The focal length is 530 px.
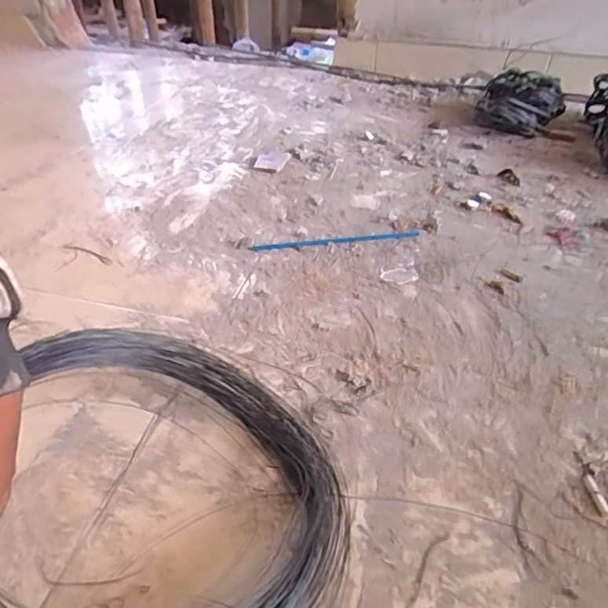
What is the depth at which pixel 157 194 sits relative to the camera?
969 millimetres

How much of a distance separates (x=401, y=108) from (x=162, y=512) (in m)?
1.197

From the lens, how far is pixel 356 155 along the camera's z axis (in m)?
1.112

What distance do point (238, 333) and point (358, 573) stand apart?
1.059 feet

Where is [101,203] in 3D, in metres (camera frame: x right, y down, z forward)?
(-0.355, -0.177, 0.927)

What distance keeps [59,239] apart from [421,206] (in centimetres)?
60.0

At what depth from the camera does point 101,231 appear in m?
0.847

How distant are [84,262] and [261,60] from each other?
1266mm

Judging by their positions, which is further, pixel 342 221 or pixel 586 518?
pixel 342 221

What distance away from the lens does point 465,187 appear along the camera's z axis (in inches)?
38.37

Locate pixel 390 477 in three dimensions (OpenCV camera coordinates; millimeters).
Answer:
(79, 160, 486)

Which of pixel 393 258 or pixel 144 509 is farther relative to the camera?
pixel 393 258

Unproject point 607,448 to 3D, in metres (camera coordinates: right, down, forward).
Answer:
(0.292, 0.139, 0.508)

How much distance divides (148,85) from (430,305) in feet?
4.080

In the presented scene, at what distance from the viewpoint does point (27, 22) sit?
174.4 centimetres

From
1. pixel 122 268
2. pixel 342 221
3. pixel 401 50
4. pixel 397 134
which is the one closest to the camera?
pixel 122 268

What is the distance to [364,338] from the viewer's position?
0.647 metres

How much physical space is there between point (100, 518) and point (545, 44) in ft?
4.608

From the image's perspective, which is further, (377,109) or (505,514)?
(377,109)

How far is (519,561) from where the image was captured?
428mm

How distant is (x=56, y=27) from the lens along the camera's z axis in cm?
179.3

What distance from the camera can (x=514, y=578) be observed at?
0.416m

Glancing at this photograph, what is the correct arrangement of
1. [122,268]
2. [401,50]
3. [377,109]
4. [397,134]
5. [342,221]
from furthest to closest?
1. [401,50]
2. [377,109]
3. [397,134]
4. [342,221]
5. [122,268]
